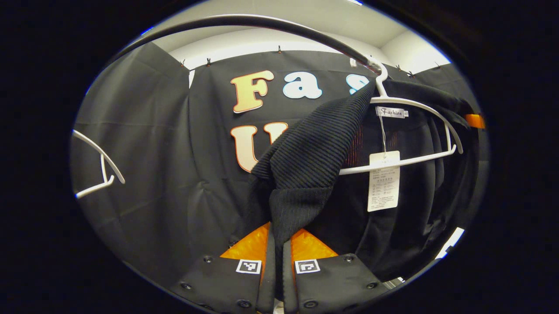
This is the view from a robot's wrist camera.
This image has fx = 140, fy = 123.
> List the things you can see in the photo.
There are white hangers, dark ribbed fabric, a white tag, colourful letters, a black backdrop and a gripper with orange parts.
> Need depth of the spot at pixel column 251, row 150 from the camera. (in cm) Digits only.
73.6
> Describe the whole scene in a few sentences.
A two-fingered gripper with orange parts and black-and-white markers is close to a dark ribbed piece of fabric, with white hangers nearby. Behind them, a black cloth backdrop carries large colourful letters, and more dark fabric and a white tag are on the right. The view is round, with a black border.
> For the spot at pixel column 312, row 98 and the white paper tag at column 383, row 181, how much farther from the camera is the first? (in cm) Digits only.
58.8
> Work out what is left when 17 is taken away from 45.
Taking 17 away from 45 leaves 28.
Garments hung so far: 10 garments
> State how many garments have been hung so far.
10 garments
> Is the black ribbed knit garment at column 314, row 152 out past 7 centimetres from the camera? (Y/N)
Y
